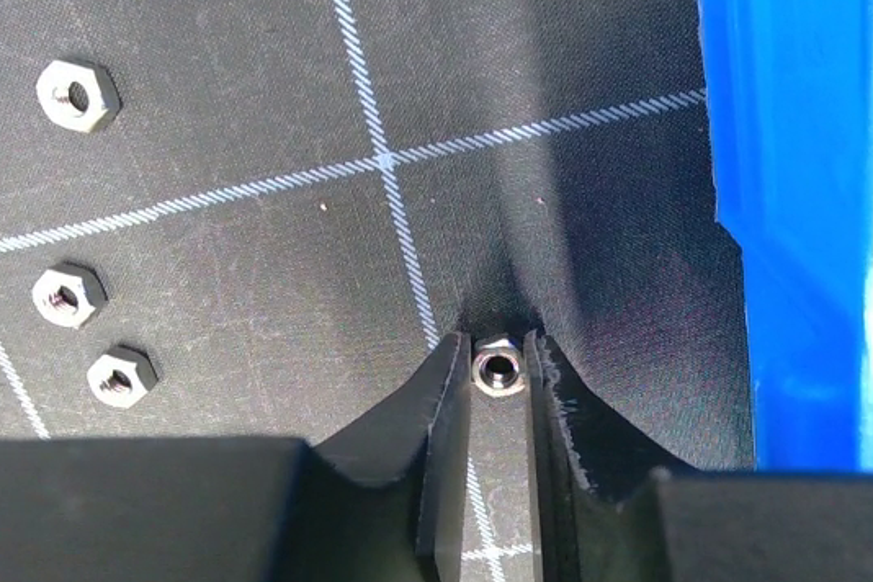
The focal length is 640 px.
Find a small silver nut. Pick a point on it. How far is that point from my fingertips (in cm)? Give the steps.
Where the fingertips would meet: at (498, 356), depth ≈ 14.9 cm
Small silver nut: at (71, 296), depth ≈ 15.2 cm
Forward = object depth − fingertip depth = 15.2 − 14.9 = 0.3 cm
Right of the fingertips ≈ -10.2 cm
Down from the fingertips ≈ -1.4 cm
Distance = √(forward² + right² + down²) = √(0.3² + (-10.2)² + (-1.4)²) = 10.3 cm
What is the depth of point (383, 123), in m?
0.135
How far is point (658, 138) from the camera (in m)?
0.133
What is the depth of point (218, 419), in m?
0.162
